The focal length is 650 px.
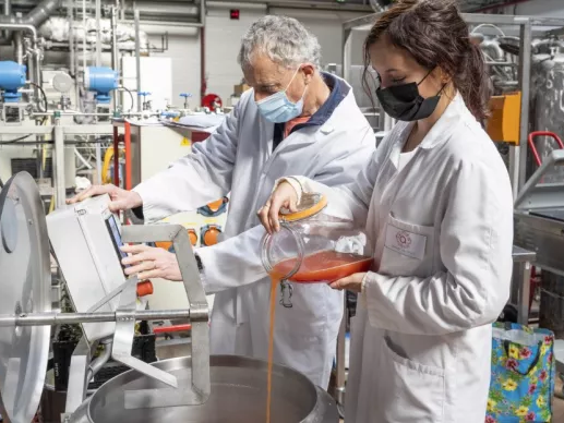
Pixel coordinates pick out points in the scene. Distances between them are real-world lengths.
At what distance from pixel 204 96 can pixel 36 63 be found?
12.4 feet

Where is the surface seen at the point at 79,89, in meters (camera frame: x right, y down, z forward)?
(-2.00, -1.20, 6.43)

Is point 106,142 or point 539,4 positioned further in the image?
point 539,4

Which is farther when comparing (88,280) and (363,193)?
(363,193)

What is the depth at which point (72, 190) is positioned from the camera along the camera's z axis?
4.33 meters

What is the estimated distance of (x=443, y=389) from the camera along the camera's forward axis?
121 cm

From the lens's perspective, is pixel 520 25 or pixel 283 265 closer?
pixel 283 265

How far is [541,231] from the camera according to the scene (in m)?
2.83

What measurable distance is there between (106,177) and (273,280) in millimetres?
3470

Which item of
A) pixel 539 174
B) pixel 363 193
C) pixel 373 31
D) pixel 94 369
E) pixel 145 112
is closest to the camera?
pixel 94 369

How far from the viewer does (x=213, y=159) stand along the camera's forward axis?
193cm

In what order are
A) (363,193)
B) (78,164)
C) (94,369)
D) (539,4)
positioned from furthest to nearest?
(539,4) → (78,164) → (363,193) → (94,369)

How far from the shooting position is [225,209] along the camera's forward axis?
3304 millimetres

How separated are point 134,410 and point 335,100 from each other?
99 cm

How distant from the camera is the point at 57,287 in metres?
2.83

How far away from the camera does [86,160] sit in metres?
5.71

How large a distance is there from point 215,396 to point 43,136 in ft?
11.5

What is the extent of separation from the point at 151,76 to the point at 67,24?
2.24m

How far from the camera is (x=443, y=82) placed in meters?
1.21

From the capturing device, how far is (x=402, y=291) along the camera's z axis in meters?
1.17

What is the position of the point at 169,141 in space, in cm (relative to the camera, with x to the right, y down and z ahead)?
(-54, -34, 313)

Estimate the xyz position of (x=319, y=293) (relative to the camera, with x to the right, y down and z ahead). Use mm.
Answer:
(99, 219, 1737)

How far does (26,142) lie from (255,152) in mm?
2421
